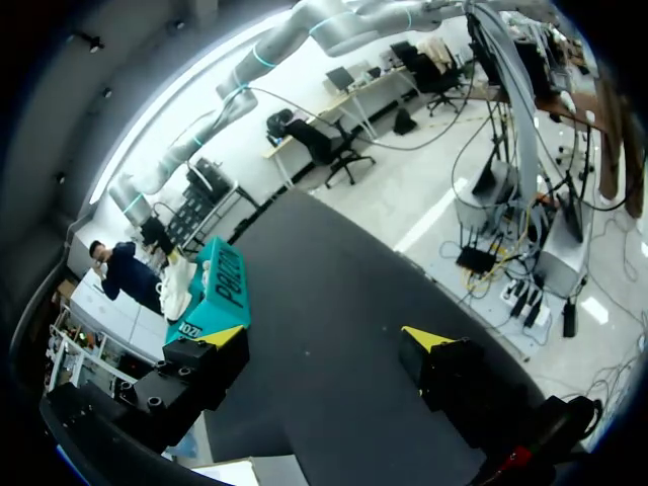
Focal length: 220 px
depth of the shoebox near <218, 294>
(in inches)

~20.8 inches

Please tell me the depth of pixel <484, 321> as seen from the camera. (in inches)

~27.8 inches

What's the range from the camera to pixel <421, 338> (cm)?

~8.7 centimeters

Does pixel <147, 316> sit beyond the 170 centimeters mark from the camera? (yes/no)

yes

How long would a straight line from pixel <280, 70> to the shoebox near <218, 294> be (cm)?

~340.3 centimeters

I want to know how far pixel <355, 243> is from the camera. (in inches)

~20.6 inches

